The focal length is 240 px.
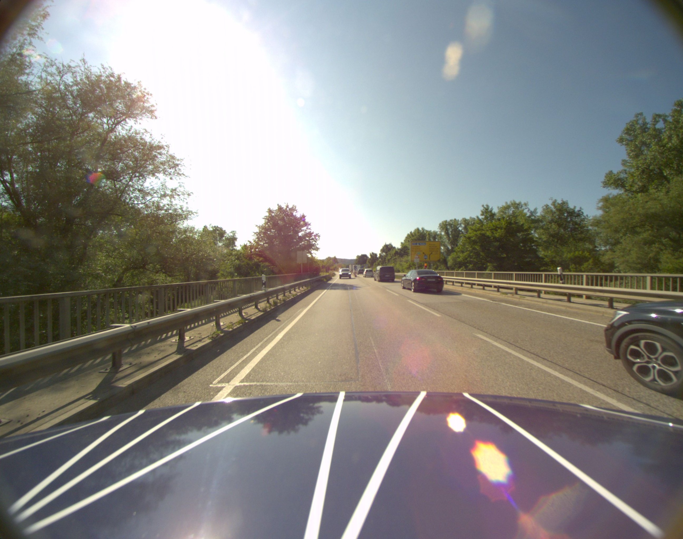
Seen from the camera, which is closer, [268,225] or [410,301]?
[410,301]

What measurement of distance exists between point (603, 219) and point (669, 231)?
5.19m

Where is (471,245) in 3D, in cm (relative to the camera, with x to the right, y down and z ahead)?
(1509, -317, 2820)

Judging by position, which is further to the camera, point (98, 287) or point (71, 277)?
point (98, 287)

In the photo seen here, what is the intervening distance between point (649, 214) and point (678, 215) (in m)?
2.35

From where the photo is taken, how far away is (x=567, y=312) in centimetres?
795

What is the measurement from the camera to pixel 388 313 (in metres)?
8.79

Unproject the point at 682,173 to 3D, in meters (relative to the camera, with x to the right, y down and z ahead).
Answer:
(34.10, -9.95, 24.09)

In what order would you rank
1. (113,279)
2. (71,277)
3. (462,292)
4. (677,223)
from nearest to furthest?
(71,277)
(113,279)
(462,292)
(677,223)

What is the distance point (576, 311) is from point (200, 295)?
11.8m

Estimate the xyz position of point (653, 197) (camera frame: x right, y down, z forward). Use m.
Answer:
(28.96, -6.93, 22.37)

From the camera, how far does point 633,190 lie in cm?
2858

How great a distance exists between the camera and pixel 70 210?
31.3ft

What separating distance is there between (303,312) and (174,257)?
22.5ft

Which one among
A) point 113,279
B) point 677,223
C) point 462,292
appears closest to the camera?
point 113,279

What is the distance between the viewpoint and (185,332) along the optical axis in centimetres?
434

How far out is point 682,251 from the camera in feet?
78.3

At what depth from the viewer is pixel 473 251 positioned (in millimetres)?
25287

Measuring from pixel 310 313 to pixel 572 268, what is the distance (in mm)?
40651

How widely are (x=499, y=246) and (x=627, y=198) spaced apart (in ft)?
53.8

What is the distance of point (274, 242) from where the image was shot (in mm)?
28306

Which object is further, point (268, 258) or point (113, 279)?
point (268, 258)

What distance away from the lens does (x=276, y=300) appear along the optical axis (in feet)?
37.3
